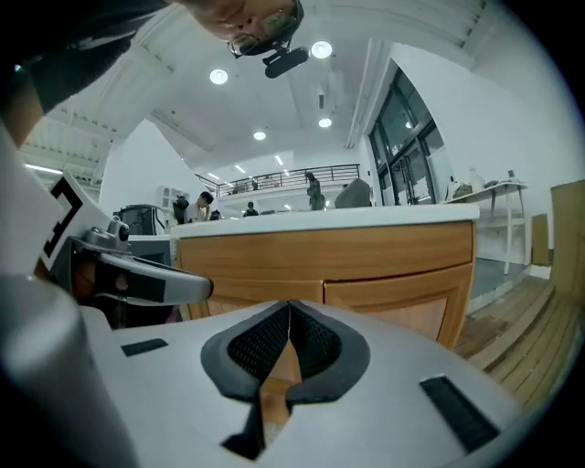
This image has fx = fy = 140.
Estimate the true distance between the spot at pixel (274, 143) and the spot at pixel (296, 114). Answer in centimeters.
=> 192.2
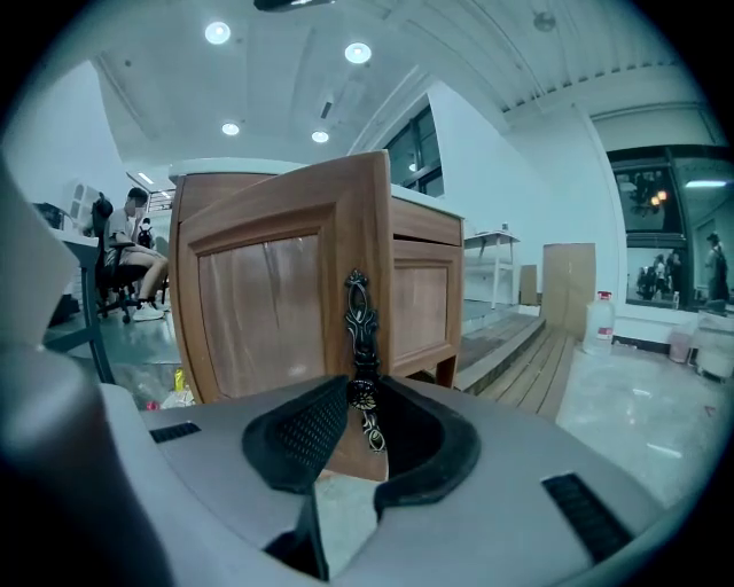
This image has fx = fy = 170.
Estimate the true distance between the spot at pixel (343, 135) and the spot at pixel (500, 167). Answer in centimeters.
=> 520.2
